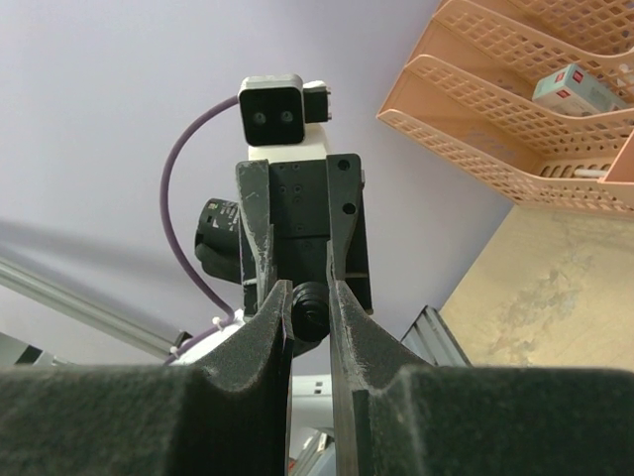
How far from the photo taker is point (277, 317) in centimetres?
10.5

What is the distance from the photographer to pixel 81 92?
26.45 inches

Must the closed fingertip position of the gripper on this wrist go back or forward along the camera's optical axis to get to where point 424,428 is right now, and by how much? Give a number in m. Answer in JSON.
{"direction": "back", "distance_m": 0.119}

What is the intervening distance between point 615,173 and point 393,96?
31.5cm

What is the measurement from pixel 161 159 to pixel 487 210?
21.71 inches

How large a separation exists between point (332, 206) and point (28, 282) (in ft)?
2.31

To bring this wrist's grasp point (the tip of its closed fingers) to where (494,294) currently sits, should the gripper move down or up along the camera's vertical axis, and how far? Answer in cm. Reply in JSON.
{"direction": "down", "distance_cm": 6.6}

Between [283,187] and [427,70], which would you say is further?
[427,70]

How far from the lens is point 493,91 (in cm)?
54.9

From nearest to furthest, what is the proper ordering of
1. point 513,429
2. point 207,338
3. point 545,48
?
point 513,429, point 207,338, point 545,48

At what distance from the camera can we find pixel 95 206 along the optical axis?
725 millimetres

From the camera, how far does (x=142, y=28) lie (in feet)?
2.12

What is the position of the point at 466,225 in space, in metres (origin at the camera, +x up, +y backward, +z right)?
(0.021, -0.741, 0.257)

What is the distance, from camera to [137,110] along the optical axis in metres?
0.68

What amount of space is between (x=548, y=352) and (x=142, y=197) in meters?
0.64

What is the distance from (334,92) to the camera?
67.7 cm

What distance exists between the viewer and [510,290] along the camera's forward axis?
0.61 meters

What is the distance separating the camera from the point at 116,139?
2.274 feet

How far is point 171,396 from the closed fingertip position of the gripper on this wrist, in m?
0.12

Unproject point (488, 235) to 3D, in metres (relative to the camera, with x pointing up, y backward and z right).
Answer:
(0.004, -0.746, 0.298)

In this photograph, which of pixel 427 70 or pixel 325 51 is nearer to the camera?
pixel 427 70

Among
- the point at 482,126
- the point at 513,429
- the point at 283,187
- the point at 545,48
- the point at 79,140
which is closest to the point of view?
the point at 513,429

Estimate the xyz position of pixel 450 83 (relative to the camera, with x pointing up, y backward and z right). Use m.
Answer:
(0.213, -0.596, 0.184)

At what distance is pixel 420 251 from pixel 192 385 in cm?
74.6

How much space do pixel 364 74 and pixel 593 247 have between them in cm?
40.2

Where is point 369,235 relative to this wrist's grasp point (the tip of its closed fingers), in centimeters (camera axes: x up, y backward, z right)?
(2.2, -59.5, 9.3)

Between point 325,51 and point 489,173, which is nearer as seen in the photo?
point 489,173
